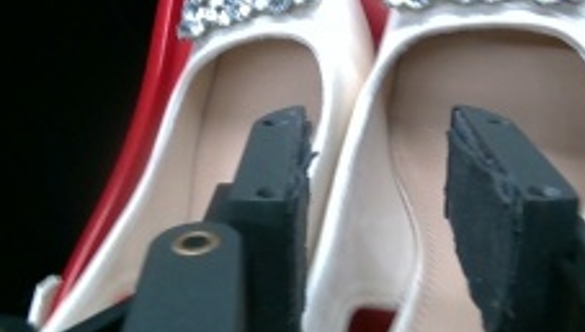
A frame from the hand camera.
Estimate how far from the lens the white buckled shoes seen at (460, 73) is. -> 16.0 cm.
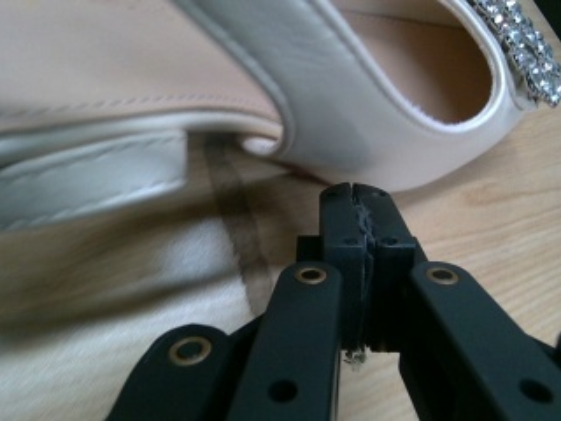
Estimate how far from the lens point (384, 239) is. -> 7.9 cm.
